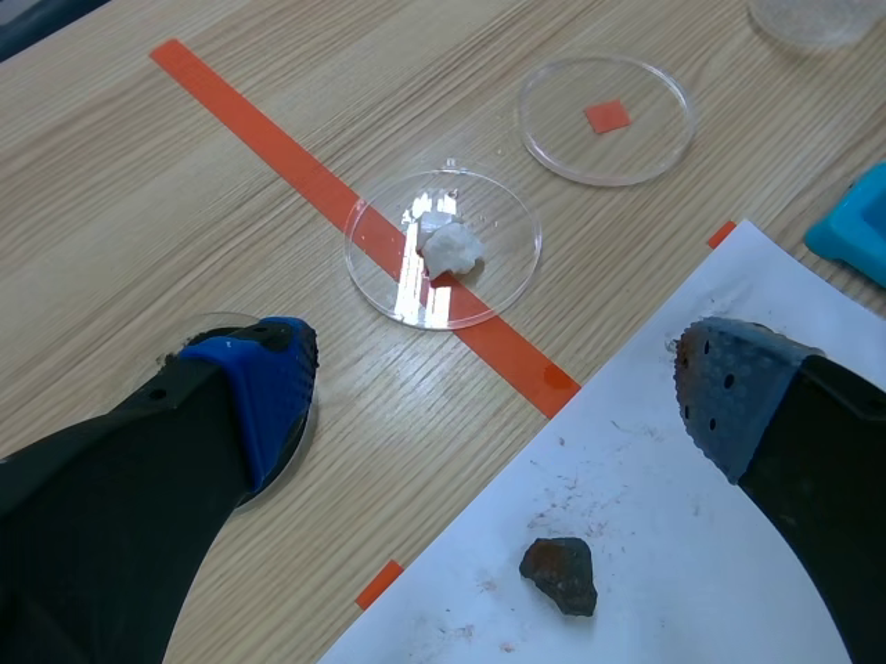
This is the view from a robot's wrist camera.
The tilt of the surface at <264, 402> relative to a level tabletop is 82 deg.
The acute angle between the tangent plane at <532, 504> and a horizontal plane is 1 deg.
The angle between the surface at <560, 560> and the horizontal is 25 deg.
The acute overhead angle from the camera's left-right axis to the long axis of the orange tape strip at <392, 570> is 43 deg.
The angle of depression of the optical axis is 65 deg.
